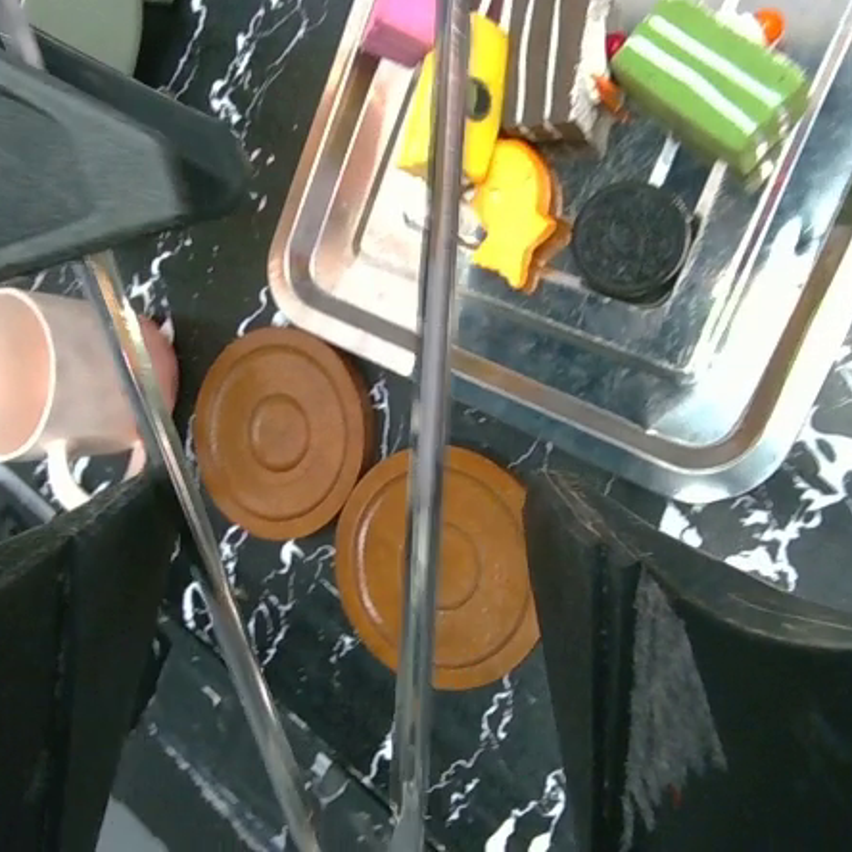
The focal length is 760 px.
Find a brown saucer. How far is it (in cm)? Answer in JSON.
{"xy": [284, 409], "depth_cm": 38.9}
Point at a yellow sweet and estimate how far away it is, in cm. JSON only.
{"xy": [490, 45], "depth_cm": 31.3}
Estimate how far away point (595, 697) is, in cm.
10.4
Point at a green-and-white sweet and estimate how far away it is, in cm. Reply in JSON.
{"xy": [724, 93], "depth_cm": 26.9}
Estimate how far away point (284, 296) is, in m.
0.386
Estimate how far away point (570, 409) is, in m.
0.320
